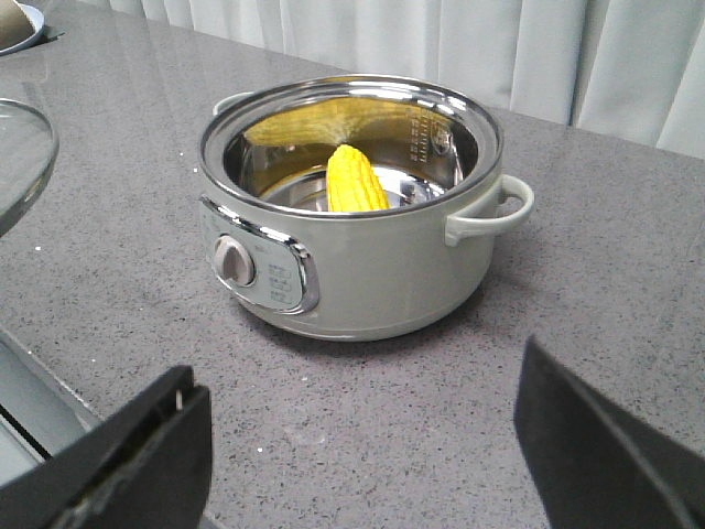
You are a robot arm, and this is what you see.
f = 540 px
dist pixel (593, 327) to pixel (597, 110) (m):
0.366
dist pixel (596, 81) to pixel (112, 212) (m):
0.591
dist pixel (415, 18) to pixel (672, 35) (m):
0.326
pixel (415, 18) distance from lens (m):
0.775
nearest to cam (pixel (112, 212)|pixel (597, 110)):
pixel (112, 212)
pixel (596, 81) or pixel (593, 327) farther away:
pixel (596, 81)
